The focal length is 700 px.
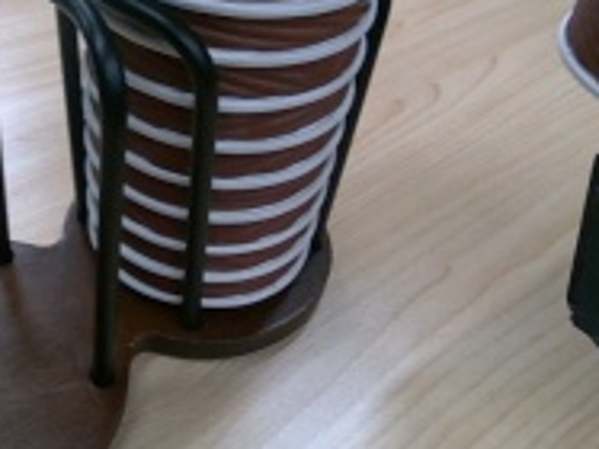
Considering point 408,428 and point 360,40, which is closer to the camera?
point 360,40

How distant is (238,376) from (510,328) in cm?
11.3

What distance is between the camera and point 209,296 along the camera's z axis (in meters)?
0.240

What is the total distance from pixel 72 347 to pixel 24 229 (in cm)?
7.4

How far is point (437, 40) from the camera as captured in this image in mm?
464

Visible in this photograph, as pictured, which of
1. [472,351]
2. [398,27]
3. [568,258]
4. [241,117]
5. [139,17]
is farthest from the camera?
[398,27]

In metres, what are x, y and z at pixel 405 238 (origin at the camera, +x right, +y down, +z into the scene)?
(0.045, 0.006, 0.318)

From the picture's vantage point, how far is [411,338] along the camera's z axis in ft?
0.908

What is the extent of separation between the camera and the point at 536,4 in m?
0.535

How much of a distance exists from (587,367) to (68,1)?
9.10 inches

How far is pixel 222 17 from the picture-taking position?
165mm

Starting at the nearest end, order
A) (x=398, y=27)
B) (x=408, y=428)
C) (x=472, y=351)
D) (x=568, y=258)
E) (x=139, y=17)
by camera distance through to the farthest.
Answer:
(x=139, y=17) → (x=408, y=428) → (x=472, y=351) → (x=568, y=258) → (x=398, y=27)

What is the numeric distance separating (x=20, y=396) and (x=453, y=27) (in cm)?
38.3

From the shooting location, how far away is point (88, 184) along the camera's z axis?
248 millimetres

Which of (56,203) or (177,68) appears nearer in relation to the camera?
(177,68)

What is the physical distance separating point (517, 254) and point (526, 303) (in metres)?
0.028

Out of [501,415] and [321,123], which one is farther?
[501,415]

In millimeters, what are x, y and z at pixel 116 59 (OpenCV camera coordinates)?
(-42, -38, 154)

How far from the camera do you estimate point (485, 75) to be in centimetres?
44.1

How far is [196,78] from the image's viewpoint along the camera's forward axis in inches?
6.53

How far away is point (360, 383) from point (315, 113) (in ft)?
0.346

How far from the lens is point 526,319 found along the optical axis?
0.973 feet

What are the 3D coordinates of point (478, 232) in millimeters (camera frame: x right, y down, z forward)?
(79, 3, 330)
